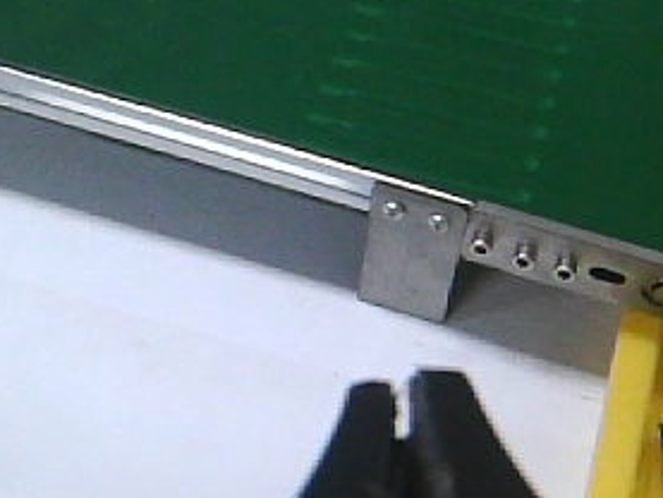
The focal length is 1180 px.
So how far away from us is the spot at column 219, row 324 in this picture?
431 millimeters

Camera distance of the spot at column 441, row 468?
94 millimeters

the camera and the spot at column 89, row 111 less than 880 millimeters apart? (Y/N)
Y

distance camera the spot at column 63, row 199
460 millimeters

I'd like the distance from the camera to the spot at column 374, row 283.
430 millimeters

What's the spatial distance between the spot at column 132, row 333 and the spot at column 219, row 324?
30 millimeters

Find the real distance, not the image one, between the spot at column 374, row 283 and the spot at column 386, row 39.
89 millimeters

